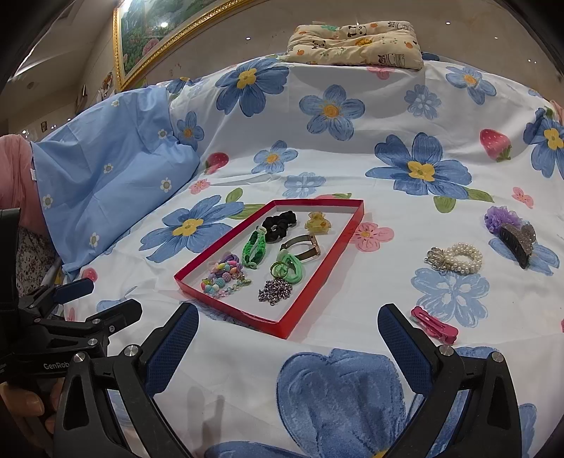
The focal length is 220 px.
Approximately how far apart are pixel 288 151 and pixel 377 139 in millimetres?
266

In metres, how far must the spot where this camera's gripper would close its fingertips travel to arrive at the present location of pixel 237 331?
0.09

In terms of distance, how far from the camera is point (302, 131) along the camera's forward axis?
58.0cm

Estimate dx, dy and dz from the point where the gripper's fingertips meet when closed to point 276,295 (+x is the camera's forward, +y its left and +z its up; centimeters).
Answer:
(13.1, 1.3, -3.0)

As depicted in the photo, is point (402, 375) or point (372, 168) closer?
point (402, 375)

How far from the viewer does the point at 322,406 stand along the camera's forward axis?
12.7 centimetres

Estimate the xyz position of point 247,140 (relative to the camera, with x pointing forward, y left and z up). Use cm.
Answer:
(66.2, 13.1, 33.8)

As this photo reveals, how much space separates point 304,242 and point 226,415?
0.919ft

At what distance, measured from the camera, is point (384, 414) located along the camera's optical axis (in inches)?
4.21

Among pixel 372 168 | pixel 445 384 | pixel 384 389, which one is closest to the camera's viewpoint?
pixel 445 384

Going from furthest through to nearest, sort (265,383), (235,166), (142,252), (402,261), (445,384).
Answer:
(235,166), (142,252), (402,261), (265,383), (445,384)

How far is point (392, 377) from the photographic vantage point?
0.397 feet

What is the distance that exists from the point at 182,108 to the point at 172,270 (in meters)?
0.72

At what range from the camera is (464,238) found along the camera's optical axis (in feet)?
0.86

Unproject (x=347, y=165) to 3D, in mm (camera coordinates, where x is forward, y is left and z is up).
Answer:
(541, -163, 204)

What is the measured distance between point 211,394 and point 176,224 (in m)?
0.48

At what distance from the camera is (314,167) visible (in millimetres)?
571

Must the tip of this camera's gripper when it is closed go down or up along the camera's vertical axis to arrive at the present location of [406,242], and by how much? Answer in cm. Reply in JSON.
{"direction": "up", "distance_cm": 3.6}

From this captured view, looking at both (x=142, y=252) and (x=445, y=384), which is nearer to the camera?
(x=445, y=384)

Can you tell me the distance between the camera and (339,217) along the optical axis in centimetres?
40.1

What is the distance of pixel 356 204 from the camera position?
15.49 inches

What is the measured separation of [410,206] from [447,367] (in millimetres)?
368

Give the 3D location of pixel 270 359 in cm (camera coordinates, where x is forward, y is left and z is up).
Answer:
(16.0, 1.3, -9.7)

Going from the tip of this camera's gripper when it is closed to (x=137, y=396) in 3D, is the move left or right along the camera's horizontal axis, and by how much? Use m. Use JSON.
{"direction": "left", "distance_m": 0.046}

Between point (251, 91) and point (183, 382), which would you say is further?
point (251, 91)

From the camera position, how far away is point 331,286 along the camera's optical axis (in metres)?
0.26

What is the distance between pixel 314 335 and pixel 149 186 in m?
0.70
